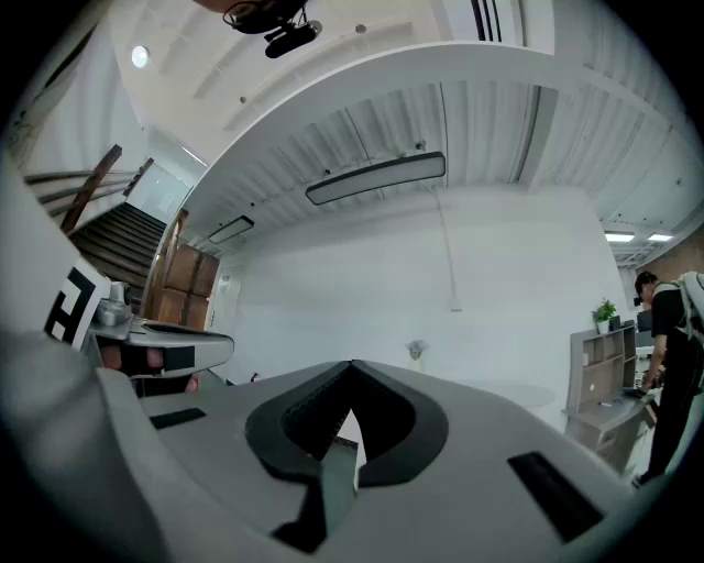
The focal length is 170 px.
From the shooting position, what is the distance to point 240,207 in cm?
206.9

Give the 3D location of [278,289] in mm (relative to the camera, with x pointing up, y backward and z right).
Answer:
(-102, -2102, -952)

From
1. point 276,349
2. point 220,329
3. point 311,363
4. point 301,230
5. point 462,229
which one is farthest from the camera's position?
point 220,329

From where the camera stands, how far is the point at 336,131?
1116 mm

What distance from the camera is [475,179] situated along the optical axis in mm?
1341

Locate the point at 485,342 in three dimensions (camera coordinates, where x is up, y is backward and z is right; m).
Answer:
(-0.457, -1.016, 1.017)

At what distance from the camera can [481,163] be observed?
1146 mm

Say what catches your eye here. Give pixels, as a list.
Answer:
- person (671,364)

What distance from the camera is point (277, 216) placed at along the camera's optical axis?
2.281m

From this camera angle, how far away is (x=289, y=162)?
1419 millimetres

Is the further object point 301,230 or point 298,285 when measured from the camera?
point 301,230

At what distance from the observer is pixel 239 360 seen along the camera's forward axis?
2.095 m

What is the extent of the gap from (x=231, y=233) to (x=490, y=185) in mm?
3379

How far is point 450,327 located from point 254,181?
8.246 ft

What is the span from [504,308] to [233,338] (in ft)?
11.155

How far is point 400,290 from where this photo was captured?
4.690 ft

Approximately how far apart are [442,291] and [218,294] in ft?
12.712

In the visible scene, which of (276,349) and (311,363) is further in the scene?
(276,349)
